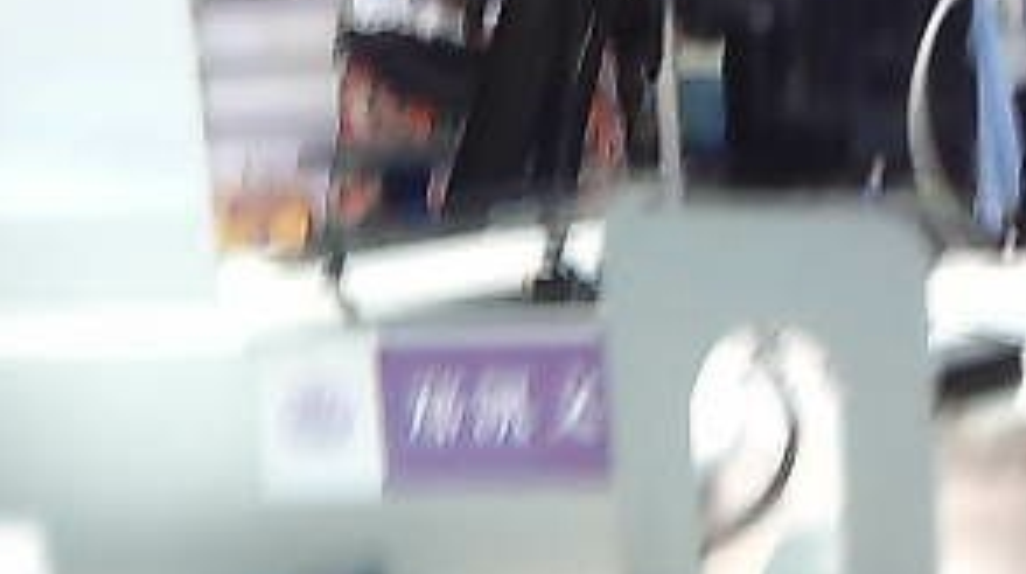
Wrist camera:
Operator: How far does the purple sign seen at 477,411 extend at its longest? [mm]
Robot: 109mm
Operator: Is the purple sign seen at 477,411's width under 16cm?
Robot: Yep
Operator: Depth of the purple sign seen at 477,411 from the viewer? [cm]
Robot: 76.6cm
